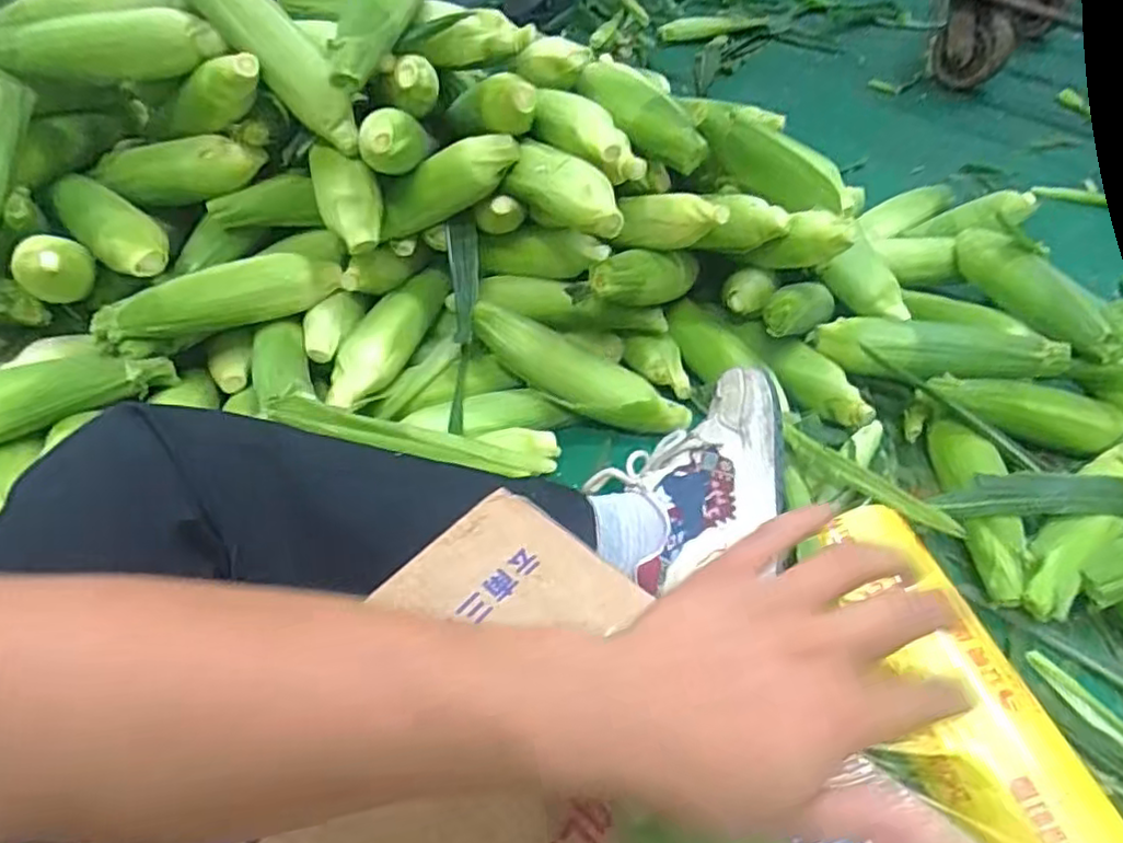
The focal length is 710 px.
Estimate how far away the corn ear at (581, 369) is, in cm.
71.5
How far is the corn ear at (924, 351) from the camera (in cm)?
71.2
